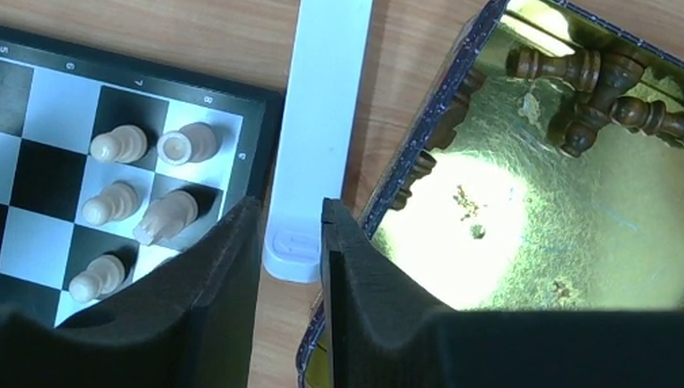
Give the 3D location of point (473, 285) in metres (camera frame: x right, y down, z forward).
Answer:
(0.057, 0.040, 0.265)

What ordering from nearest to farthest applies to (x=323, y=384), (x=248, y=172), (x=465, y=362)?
(x=465, y=362), (x=323, y=384), (x=248, y=172)

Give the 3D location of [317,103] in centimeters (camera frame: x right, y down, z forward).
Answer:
(-1.0, -3.7, 23.7)

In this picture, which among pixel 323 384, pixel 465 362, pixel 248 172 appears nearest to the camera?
pixel 465 362

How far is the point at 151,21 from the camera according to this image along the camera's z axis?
0.25 m

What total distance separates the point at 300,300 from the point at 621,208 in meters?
0.15

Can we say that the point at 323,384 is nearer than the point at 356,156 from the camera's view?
Yes

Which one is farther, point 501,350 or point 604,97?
point 604,97

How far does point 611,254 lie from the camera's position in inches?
10.27

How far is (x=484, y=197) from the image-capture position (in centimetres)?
25.7

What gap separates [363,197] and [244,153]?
57mm

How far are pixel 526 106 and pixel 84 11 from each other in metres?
0.20

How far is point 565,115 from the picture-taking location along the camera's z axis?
0.25 meters

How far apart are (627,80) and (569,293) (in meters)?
0.10

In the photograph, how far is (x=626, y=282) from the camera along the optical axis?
10.34 inches

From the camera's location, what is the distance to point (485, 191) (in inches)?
10.12

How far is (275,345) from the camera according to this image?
0.911 ft

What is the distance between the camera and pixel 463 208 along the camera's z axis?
0.849 feet

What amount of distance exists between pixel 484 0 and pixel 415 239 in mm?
108

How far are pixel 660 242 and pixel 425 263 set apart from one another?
0.10m

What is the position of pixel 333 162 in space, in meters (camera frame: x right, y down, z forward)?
(-0.004, -0.014, 0.241)

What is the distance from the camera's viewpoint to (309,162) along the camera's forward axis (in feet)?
0.79

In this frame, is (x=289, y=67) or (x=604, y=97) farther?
(x=289, y=67)
